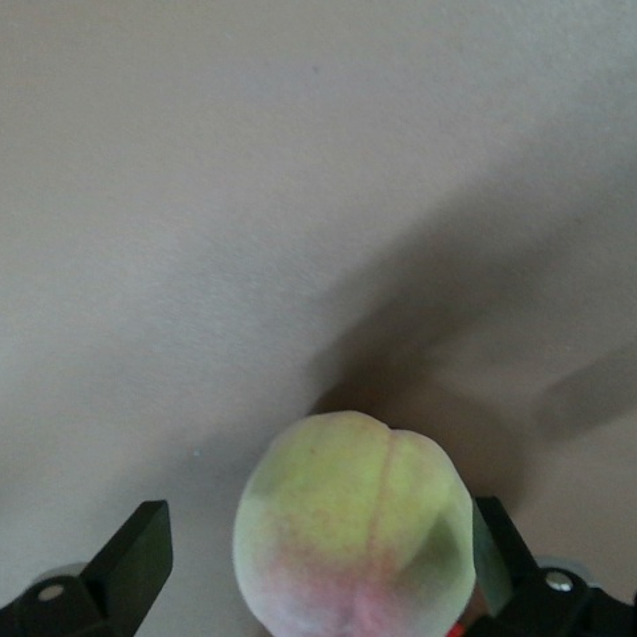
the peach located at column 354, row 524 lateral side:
Right.
